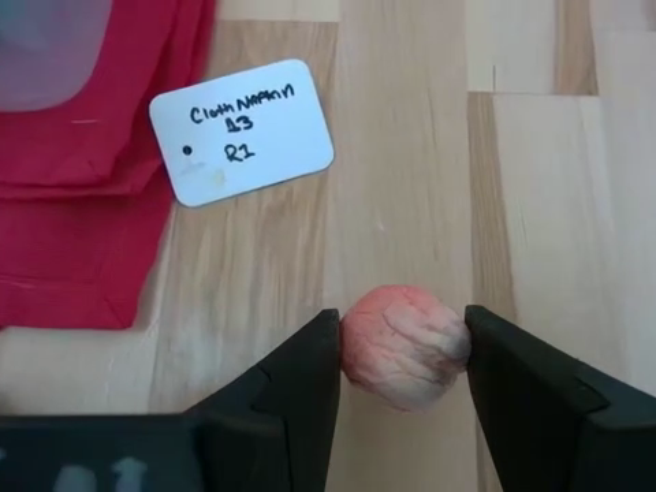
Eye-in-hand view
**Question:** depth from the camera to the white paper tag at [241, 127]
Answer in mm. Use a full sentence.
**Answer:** The white paper tag at [241, 127] is at a depth of 136 millimeters.

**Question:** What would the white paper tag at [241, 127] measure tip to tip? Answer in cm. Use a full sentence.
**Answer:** The actual length of the white paper tag at [241, 127] is close to 5.0 centimeters.

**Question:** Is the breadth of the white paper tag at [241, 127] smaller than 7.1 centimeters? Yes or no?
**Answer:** Yes.

